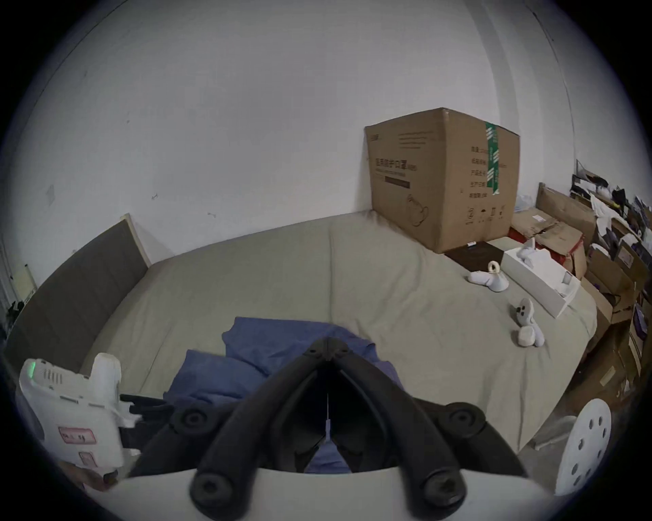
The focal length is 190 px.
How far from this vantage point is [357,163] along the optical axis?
979mm

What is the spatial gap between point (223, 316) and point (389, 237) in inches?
25.98

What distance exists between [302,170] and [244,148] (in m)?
0.327

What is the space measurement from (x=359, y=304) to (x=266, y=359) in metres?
0.252

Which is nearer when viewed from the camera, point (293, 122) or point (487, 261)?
point (487, 261)

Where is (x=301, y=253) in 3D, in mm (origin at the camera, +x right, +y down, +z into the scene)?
(-94, -28, 734)

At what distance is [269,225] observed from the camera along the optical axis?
104.4 cm

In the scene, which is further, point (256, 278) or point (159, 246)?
point (159, 246)

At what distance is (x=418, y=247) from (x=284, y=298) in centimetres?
50.3

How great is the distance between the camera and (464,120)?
389 millimetres

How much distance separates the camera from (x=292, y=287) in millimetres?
557

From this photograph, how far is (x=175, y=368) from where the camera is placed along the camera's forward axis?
32.4cm

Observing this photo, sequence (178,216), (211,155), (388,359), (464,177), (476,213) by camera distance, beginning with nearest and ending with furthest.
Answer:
(388,359) < (464,177) < (476,213) < (211,155) < (178,216)

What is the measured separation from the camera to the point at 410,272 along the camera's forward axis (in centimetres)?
53.9

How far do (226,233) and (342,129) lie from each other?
86.2 cm

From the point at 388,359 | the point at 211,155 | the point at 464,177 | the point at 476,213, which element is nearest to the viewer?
the point at 388,359

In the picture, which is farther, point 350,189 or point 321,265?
point 350,189

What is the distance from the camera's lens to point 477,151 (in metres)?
0.445

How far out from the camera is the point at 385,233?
796mm

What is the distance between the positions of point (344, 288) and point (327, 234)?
0.390 m

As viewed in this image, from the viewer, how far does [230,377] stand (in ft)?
0.997

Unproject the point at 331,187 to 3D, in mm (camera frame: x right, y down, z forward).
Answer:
(33, -406, 1017)

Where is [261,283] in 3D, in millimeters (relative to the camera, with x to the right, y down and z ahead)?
(-206, 73, 593)
